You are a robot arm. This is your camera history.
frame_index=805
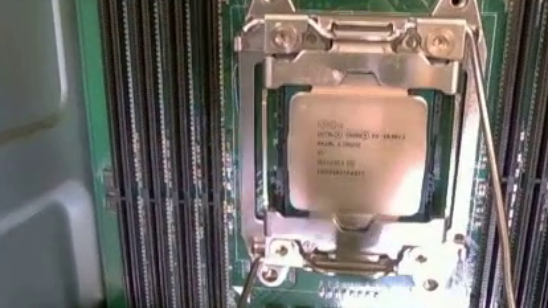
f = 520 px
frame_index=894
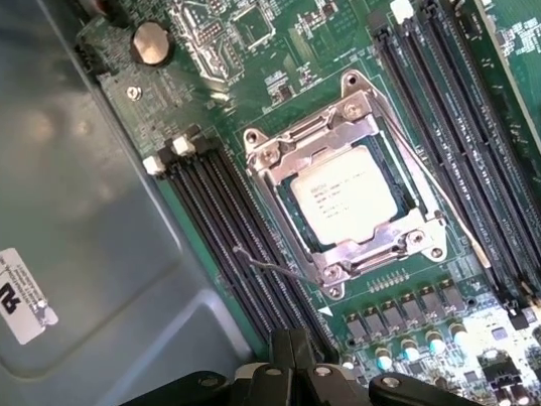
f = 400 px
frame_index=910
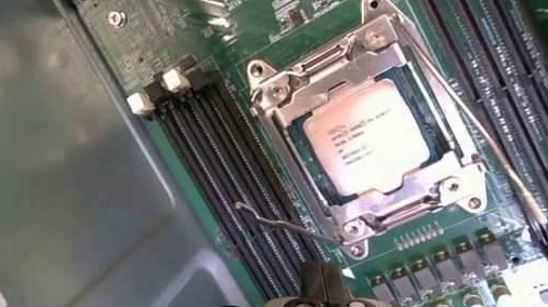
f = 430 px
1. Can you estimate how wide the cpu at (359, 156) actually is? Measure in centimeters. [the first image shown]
4.3 cm
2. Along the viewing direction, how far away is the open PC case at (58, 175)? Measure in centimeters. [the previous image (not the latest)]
16.8 cm
